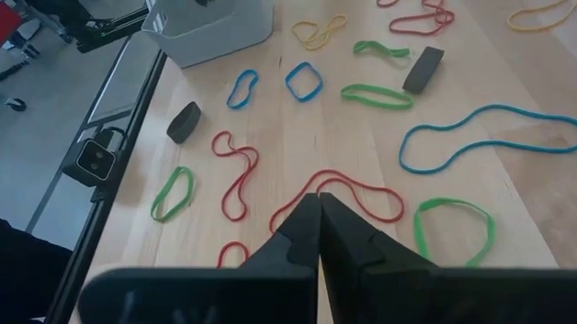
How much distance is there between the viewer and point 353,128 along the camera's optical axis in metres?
0.311

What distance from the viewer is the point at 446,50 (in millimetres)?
328

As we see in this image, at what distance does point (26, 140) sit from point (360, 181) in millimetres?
3355

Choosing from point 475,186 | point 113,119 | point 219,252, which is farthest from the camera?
point 113,119

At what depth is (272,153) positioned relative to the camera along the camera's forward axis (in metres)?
0.330

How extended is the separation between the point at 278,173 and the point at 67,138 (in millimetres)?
2728

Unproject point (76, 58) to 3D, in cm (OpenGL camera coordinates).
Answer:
(-238.5, 116.9, -332.8)

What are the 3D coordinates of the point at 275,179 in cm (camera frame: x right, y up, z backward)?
(-1.4, -1.8, -30.9)

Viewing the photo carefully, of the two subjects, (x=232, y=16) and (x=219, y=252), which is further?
(x=232, y=16)

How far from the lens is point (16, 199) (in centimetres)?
213.5

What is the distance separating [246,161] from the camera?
337 mm

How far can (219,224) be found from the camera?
301 millimetres

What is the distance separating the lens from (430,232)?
0.749 feet

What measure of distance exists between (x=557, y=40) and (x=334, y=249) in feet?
1.150

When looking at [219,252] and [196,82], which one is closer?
[219,252]

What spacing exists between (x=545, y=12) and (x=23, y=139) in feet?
11.604

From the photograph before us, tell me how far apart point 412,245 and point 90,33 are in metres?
0.836

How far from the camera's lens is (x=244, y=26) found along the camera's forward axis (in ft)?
1.441

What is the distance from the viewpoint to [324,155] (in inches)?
11.97

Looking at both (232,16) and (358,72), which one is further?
(232,16)

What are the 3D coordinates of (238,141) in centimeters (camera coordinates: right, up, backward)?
(-6.0, 2.4, -36.0)

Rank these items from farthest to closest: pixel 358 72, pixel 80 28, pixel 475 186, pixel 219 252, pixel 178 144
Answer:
1. pixel 80 28
2. pixel 178 144
3. pixel 358 72
4. pixel 219 252
5. pixel 475 186

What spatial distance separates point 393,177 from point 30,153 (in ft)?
10.281
